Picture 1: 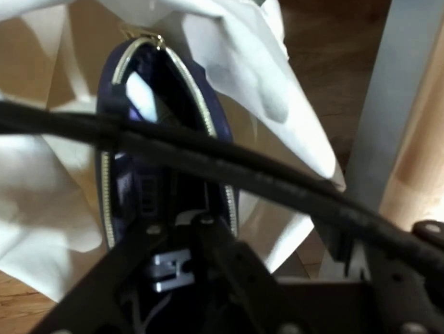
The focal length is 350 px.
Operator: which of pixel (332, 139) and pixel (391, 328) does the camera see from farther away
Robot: pixel (332, 139)
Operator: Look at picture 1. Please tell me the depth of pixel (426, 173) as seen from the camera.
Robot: ~16.2 cm
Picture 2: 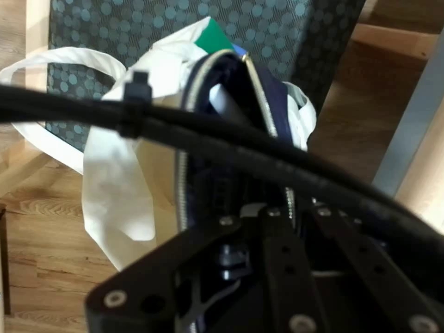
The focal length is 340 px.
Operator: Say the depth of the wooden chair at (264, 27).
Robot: ~45.5 cm
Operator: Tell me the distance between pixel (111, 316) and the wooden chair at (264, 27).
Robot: ~44.3 cm
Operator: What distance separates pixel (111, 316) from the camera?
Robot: ~8.0 cm
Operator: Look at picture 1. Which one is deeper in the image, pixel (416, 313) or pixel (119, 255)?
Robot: pixel (119, 255)
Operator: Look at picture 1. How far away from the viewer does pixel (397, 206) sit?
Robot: ~17.5 cm
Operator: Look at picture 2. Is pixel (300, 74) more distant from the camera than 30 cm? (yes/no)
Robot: yes
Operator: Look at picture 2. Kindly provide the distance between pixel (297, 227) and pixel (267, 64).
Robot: ~38.0 cm
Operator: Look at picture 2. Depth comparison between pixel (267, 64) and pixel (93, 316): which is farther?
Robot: pixel (267, 64)
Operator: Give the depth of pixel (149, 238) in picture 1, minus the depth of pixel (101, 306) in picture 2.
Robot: 3.1 cm
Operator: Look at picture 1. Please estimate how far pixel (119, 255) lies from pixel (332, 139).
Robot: ~101.4 cm
